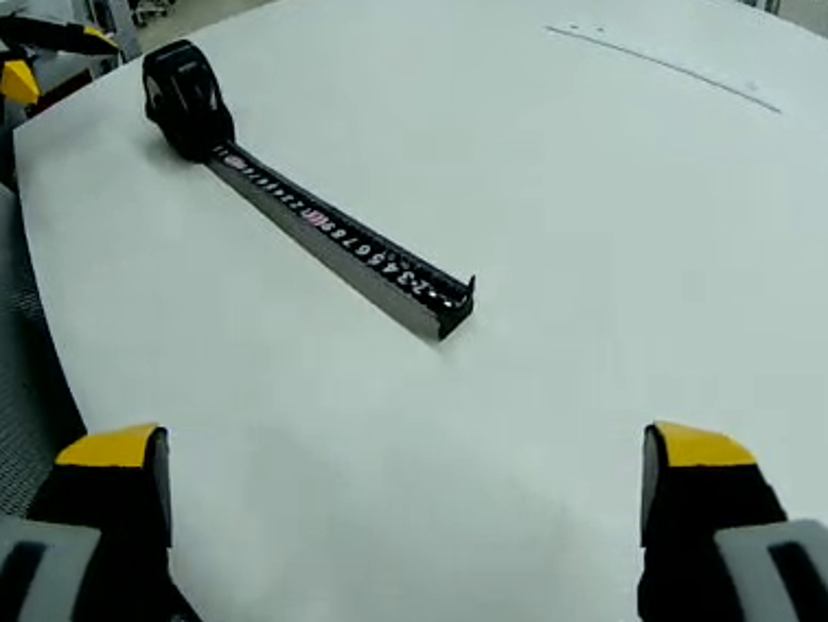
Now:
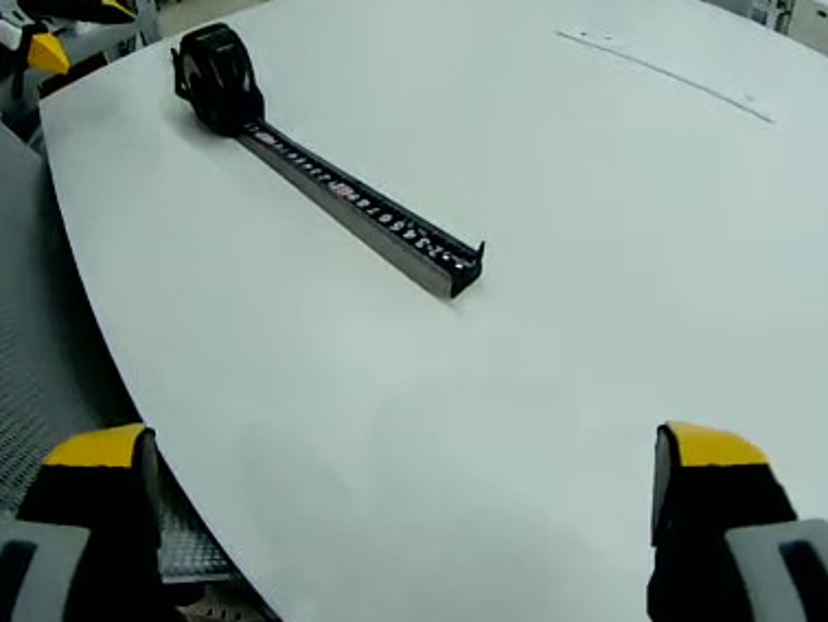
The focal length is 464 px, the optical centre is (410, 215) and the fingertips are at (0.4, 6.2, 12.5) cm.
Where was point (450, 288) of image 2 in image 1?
[437, 329]
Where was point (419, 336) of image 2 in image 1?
[404, 384]
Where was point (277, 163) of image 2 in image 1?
[247, 190]
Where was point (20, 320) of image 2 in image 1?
out of view
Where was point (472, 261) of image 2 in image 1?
[461, 298]
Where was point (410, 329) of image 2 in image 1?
[395, 376]
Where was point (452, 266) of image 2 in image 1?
[439, 304]
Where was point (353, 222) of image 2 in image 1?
[330, 256]
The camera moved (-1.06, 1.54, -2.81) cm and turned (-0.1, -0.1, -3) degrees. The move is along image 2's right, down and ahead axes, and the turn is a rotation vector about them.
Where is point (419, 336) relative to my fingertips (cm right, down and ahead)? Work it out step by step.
In image 1: (404, 384)
Lens distortion: too large to triangulate
Estimated depth ≈ 22.4 cm
Right of the camera ≈ 0.4 cm
Down from the camera ≈ 6.0 cm
From the fingertips = (right, down, depth) - fingertips = (0.4, 6.0, 22.4) - (0.4, 6.2, 12.5) = (0.0, -0.2, 9.9) cm
Would the fingertips close on that exact spot? no
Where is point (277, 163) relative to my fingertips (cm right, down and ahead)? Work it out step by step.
In image 1: (247, 190)
Lens distortion: small
With the camera's turn undone = (247, 190) rotated by (0.1, 0.1, 3) degrees = (249, 181)
Parallax in x = 249 - 277 = -28 px
Pixels from centre = 249 - 410 = -161 px
Depth = (focal length · move right - pixels from centre · move ahead) / parallax = (464 · (-1.06) - (-161) · (-2.81)) / (-28) = (-491.84 - 452.41) / (-28) = -944.25 / (-28) = 33.7 cm
Right of the camera ≈ -10.0 cm
Down from the camera ≈ -3.9 cm
From the fingertips = (right, down, depth) - fingertips = (-10.0, -3.9, 33.7) - (0.4, 6.2, 12.5) = (-10.4, -10.1, 21.2) cm
Would the fingertips close on that exact spot? no
